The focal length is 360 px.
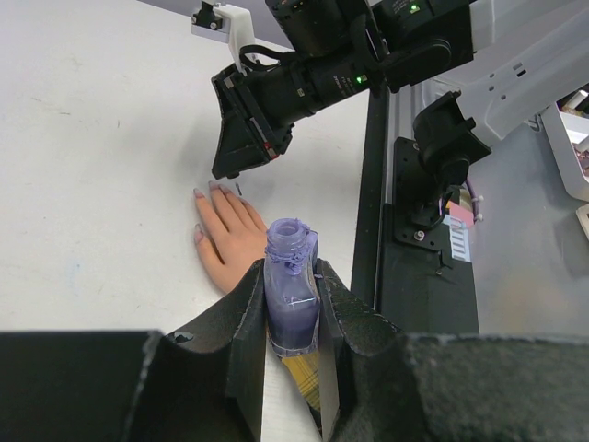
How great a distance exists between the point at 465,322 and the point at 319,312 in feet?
1.29

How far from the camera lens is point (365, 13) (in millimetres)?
283

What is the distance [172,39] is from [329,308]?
0.63 metres

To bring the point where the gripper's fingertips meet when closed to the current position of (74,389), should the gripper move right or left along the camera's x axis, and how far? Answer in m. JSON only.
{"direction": "left", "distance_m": 0.018}

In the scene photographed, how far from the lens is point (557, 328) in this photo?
471 mm

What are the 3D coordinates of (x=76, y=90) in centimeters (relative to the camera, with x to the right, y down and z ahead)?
(-30.3, -18.7, 49.2)

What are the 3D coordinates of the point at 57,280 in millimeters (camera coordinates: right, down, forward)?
(-244, 55, 364)

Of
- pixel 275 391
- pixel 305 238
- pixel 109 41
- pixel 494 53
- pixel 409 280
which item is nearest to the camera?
pixel 305 238

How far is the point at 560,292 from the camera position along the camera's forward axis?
0.50 metres

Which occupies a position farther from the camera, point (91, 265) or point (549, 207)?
point (549, 207)

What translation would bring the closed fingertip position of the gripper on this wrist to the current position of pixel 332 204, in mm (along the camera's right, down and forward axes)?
(50, -47, 343)

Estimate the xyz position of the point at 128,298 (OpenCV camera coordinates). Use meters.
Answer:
(-0.174, 0.074, 0.371)

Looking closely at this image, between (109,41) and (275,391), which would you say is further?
(109,41)

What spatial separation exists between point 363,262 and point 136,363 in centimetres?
43.7

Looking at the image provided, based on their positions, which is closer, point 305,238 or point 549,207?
point 305,238

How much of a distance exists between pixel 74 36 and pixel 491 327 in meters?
0.72

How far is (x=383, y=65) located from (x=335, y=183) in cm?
22.3

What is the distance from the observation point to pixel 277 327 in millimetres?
117

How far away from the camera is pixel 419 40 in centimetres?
29.2

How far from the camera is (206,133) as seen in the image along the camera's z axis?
50.4 centimetres

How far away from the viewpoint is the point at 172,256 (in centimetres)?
40.4

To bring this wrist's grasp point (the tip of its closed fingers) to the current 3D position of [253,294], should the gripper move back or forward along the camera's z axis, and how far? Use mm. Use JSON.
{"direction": "back", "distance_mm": 43}

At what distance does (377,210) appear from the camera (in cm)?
50.8

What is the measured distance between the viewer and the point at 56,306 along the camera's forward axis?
1.154ft

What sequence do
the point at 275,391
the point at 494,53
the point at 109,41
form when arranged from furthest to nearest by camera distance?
the point at 494,53 → the point at 109,41 → the point at 275,391

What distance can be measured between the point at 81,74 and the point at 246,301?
21.84 inches

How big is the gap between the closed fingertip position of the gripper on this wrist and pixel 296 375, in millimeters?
228
